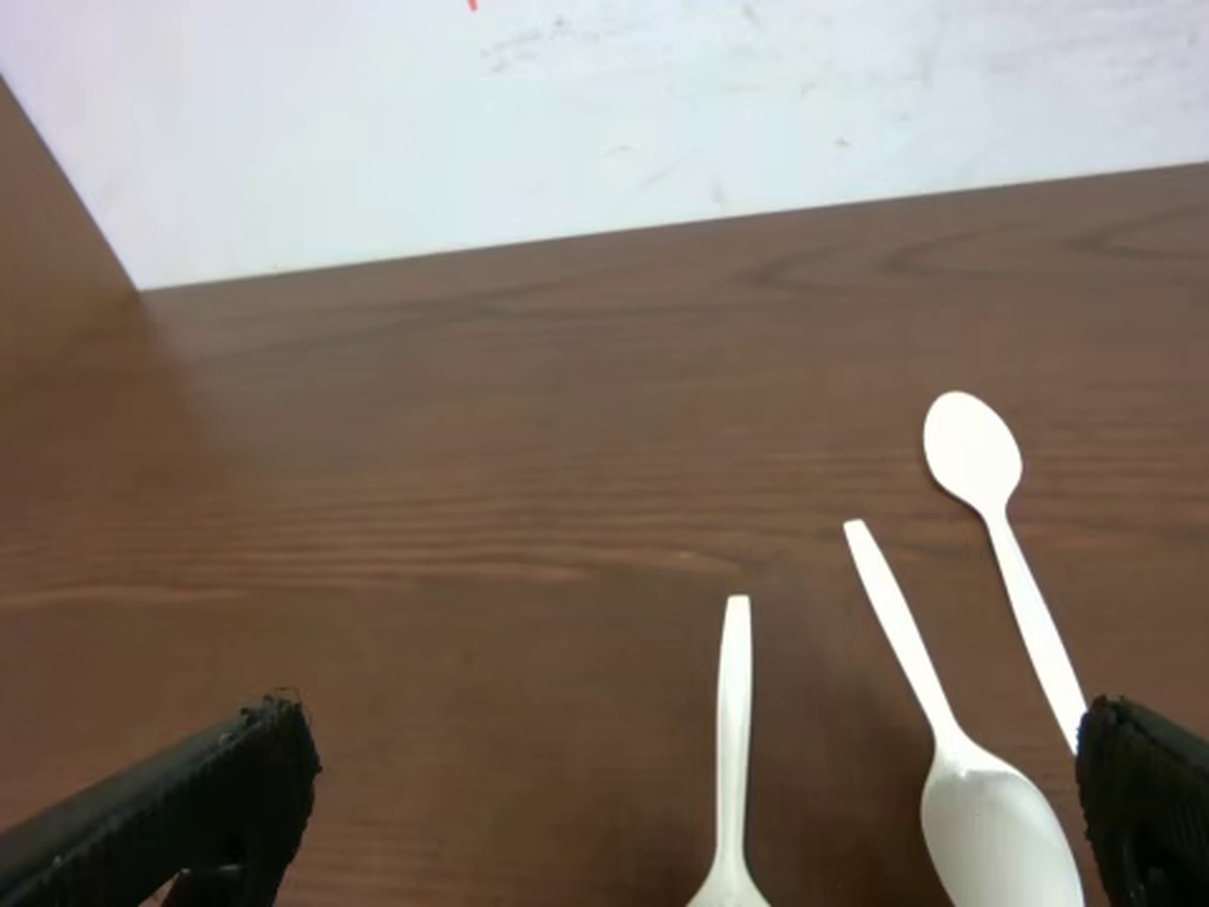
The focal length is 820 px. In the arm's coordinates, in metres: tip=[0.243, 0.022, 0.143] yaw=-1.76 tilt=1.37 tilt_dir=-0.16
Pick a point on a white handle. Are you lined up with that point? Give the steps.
White handle: pixel (1036, 626)
Going straight down, the gripper lands: below the image
Gap right in the image ≈ 0.103 m
Gap up in the image ≈ 0.134 m
Image right, in the arm's axes = (cos(yaw), sin(yaw)) = (cos(-1.76), sin(-1.76)) = (-0.188, -0.982)
Image up, in the arm's axes = (-sin(yaw), cos(yaw)) = (0.982, -0.188)
Move = gap right × image right + gap up × image up = 0.103 × (-0.188, -0.982) + 0.134 × (0.982, -0.188) = (0.112, -0.126) m
New position = tip + move = (0.243, 0.022) + (0.112, -0.126) = (0.355, -0.104) m
Distance to move = √(0.112² + (-0.126)²) = 0.169 m
Lined up (within 0.02 m)? 0.169 ≥ 0.02, so no
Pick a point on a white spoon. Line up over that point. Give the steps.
White spoon: pixel (973, 457)
Going straight down, the gripper lands: below the image
Gap right in the image ≈ 0.104 m
Gap up in the image ≈ 0.219 m
Image right, in the arm's axes = (cos(yaw), sin(yaw)) = (cos(-1.76), sin(-1.76)) = (-0.188, -0.982)
Image up, in the arm's axes = (-sin(yaw), cos(yaw)) = (0.982, -0.188)
Move = gap right × image right + gap up × image up = 0.104 × (-0.188, -0.982) + 0.219 × (0.982, -0.188) = (0.196, -0.143) m
New position = tip + move = (0.243, 0.022) + (0.196, -0.143) = (0.439, -0.121) m
Distance to move = √(0.196² + (-0.143)²) = 0.243 m
Already lined up (within 0.02 m)? 0.243 ≥ 0.02, so no
